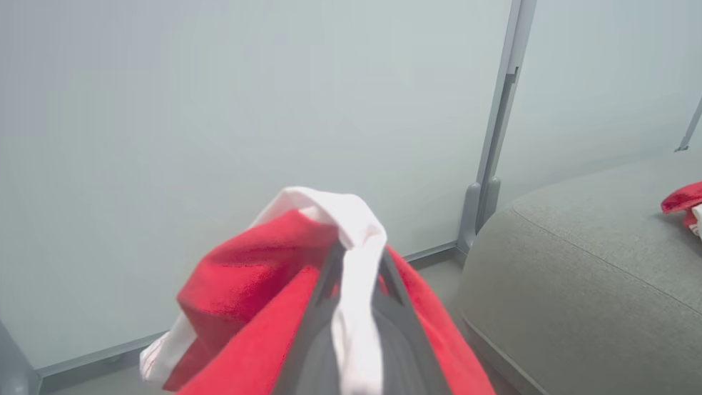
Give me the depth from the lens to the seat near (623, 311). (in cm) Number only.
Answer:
36.8
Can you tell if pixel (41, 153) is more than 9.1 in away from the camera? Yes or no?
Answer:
Yes
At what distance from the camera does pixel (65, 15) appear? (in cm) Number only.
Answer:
41.3
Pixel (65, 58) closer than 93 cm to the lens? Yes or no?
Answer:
Yes
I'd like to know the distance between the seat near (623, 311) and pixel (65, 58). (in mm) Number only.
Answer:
717
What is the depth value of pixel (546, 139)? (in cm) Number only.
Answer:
92.8
